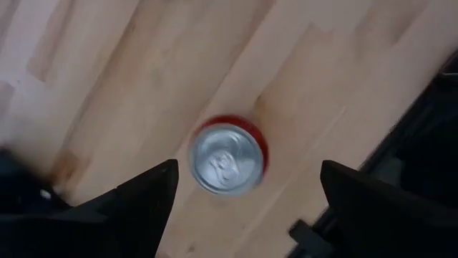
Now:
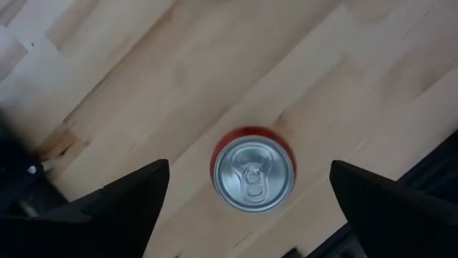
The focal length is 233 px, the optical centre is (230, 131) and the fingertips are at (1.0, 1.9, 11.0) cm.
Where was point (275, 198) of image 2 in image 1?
[249, 178]
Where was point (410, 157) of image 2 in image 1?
[392, 113]
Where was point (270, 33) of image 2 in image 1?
[231, 20]
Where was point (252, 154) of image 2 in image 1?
[220, 142]
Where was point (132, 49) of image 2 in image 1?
[107, 64]
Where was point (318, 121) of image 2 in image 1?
[295, 96]
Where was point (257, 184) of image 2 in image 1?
[230, 168]
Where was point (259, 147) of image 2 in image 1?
[225, 134]
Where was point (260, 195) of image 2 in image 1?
[235, 177]
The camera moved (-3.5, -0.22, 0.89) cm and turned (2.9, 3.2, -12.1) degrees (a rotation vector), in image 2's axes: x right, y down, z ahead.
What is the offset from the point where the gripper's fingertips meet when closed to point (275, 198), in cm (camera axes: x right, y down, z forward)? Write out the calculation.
Same point in image 1: (249, 178)
Lens distortion: small
Corrected for the turn = (249, 178) rotated by (-2.9, -3.2, 12.1) degrees = (225, 192)
Parallax in x = 225 − 275 = -50 px
Pixels from centre = 225 − 230 = -5 px
Depth = (focal length × move right − pixels from centre × move ahead) ÷ parallax = (233 × (-3.5) − (-5) × 0.89) ÷ (-50) = (-815.5 − (-4.45)) ÷ (-50) = -811.05 ÷ (-50) = 16.2 cm
Right of the camera = (x − centre x) × depth ÷ focal length = (275 − 230) × 16.2 ÷ 233 = 3.1 cm
Down from the camera = (y − centre y) × depth ÷ focal length = (198 − 131) × 16.2 ÷ 233 = 4.7 cm
From the fingertips = (right, down, depth) − fingertips = (3.1, 4.7, 16.2) − (1.0, 1.9, 11.0) = (2.1, 2.8, 5.2) cm
Between the fingers? no
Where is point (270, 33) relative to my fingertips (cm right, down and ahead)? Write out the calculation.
Same point in image 1: (231, 20)
Lens distortion: small
Corrected for the turn = (231, 20) rotated by (-2.9, -3.2, 12.1) degrees = (240, 35)
Parallax in x = 240 − 270 = -30 px
Pixels from centre = 240 − 230 = 10 px
Depth = (focal length × move right − pixels from centre × move ahead) ÷ parallax = (233 × (-3.5) − 10 × 0.89) ÷ (-30) = (-815.5 − 8.9) ÷ (-30) = -824.4 ÷ (-30) = 27.5 cm
Right of the camera = (x − centre x) × depth ÷ focal length = (270 − 230) × 27.5 ÷ 233 = 4.7 cm
Down from the camera = (y − centre y) × depth ÷ focal length = (33 − 131) × 27.5 ÷ 233 = -11.6 cm
From the fingertips = (right, down, depth) − fingertips = (4.7, -11.6, 27.5) − (1.0, 1.9, 11.0) = (3.7, -13.5, 16.5) cm
Between the fingers? no
